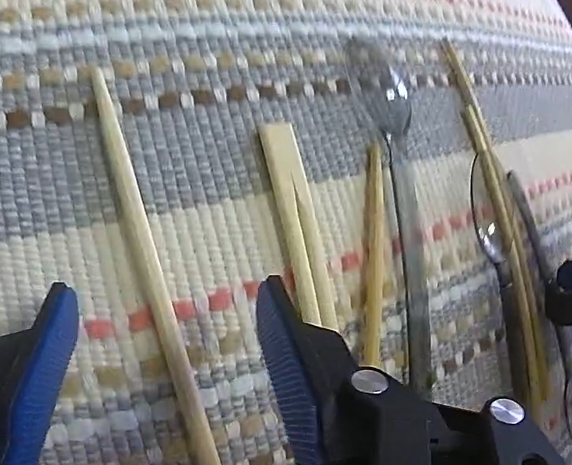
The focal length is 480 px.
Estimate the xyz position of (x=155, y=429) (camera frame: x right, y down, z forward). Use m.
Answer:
(-0.036, 0.060, 0.131)

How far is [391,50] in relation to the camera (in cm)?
21.8

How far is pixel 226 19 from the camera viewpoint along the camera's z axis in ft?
0.574

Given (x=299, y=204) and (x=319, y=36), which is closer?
(x=299, y=204)

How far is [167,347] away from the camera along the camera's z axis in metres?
0.136

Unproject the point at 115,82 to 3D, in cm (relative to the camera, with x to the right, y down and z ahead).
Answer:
(-5.6, -5.1, 14.7)

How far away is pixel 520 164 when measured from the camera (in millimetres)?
251

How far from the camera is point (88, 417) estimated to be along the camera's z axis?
0.122 metres

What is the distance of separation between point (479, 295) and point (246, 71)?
0.469 ft

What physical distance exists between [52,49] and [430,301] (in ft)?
0.571

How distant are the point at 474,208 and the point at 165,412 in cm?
16.5

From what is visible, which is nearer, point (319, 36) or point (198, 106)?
point (198, 106)

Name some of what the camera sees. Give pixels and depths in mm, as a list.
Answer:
- chopstick (164, 305): 138 mm

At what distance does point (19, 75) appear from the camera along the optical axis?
0.131 metres

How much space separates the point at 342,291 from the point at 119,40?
4.73 inches

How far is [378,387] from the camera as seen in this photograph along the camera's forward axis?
0.085 m

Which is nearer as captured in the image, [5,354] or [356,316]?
[5,354]

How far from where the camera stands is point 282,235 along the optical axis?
0.165 m
